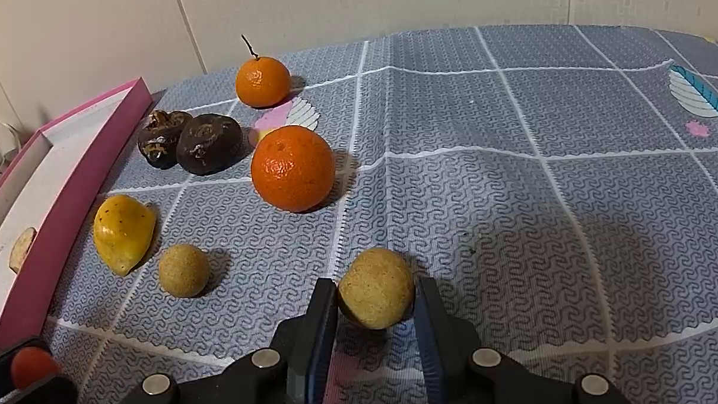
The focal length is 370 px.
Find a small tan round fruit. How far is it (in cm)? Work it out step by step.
Location: (377, 292)
Edges: (357, 321), (399, 255)
Apparent span = sqrt((399 - 357)^2 + (321 - 255)^2) = 78 px
Actual span ≈ 2.5 cm
Depth = focal length * actual span / apparent span = 370 * 2.5 / 78 = 11.9 cm
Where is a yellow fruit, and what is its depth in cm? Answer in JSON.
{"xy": [123, 228], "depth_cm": 15.4}
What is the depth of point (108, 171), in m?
0.236
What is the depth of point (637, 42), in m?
0.263
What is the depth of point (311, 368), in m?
0.075
